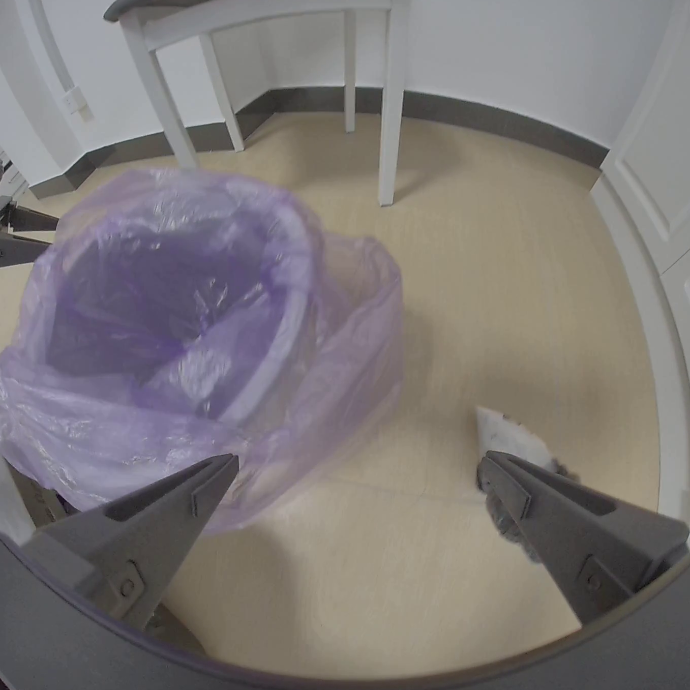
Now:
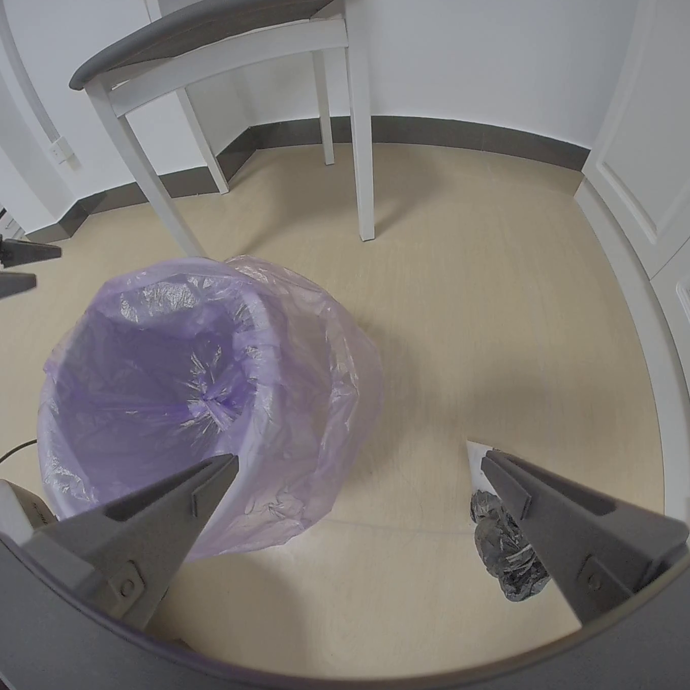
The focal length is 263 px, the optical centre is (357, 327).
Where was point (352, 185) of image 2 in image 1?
[372, 153]
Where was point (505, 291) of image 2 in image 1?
[518, 269]
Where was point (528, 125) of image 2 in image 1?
[551, 117]
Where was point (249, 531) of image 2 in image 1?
[264, 461]
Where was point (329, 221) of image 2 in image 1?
[347, 185]
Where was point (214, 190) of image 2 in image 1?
[230, 147]
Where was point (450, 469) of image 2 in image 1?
[457, 435]
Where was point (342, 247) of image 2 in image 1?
[360, 210]
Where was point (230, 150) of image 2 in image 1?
[247, 110]
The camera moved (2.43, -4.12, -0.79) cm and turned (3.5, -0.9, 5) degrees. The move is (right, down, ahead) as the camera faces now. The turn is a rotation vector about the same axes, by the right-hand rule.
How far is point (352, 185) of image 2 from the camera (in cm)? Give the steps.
Match in image 1: (372, 153)
Lens distortion: too large to triangulate
Estimated depth: about 64.0 cm
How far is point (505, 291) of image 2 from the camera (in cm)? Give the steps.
Match in image 1: (518, 269)
Lens distortion: too large to triangulate
Estimated depth: about 44.5 cm
